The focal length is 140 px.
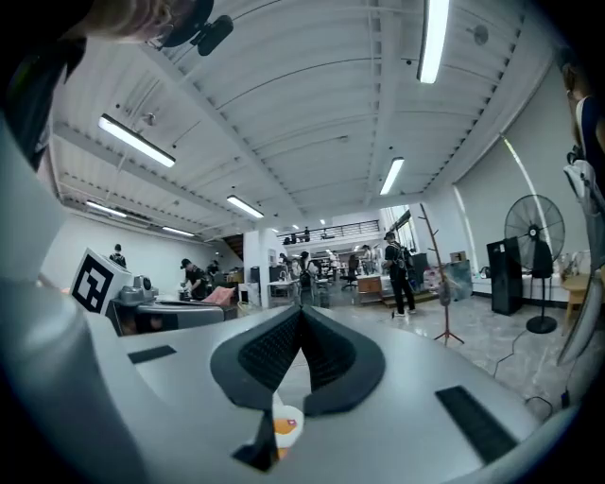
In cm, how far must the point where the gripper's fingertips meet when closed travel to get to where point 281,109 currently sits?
200.5

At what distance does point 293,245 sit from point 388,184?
3.749 m

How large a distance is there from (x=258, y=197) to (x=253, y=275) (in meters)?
2.690

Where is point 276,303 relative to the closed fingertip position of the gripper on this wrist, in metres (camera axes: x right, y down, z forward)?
(-0.812, 1.995, 4.008)

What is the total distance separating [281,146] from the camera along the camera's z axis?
75.52 inches

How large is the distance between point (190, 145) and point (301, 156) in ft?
5.668

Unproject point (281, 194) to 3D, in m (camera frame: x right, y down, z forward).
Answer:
(-0.479, -0.942, 3.024)

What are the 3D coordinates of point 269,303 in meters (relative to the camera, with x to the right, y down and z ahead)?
(-1.033, 2.069, 4.137)

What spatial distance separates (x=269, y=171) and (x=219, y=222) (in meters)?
3.075

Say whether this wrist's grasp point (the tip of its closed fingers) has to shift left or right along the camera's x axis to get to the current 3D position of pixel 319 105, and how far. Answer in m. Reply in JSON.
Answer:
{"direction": "right", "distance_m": 0.205}

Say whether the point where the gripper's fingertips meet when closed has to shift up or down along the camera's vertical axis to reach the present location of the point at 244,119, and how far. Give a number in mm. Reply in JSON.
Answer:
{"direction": "up", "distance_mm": 1508}

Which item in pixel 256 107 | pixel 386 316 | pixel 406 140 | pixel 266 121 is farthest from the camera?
pixel 386 316

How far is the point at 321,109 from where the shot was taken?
4.510 ft

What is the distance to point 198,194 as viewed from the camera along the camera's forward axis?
9.077ft

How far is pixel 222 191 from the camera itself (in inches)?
111.69

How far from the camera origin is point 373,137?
1799 millimetres

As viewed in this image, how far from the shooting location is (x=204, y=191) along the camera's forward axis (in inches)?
107.21

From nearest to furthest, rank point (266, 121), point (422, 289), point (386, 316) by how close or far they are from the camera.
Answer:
point (266, 121) → point (386, 316) → point (422, 289)

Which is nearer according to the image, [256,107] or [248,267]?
[256,107]

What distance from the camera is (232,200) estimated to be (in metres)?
2.678

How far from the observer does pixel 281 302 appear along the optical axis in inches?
160.39

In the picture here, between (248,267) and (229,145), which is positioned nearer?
(229,145)

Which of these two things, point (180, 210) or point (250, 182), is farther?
point (180, 210)

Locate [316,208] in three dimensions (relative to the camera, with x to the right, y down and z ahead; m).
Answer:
(0.394, -0.876, 4.257)

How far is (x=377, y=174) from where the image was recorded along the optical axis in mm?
2731

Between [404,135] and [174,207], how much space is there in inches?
210.02

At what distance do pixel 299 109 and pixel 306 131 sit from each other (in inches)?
14.33
